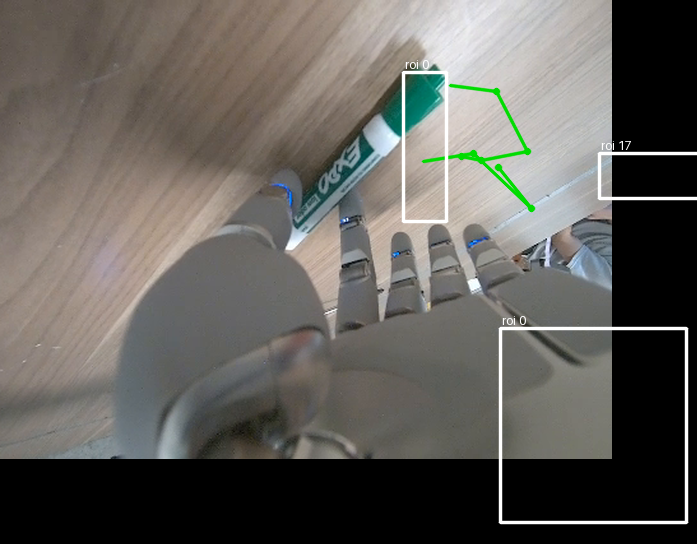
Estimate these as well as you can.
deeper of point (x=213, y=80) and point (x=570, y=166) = Point (x=570, y=166)
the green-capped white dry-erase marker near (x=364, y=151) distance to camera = 14 cm
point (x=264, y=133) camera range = 13 cm
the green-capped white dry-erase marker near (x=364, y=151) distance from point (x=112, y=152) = 11 cm
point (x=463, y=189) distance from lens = 24 cm
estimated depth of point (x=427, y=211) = 25 cm
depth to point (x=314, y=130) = 14 cm
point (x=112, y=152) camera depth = 12 cm
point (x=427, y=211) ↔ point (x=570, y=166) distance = 17 cm
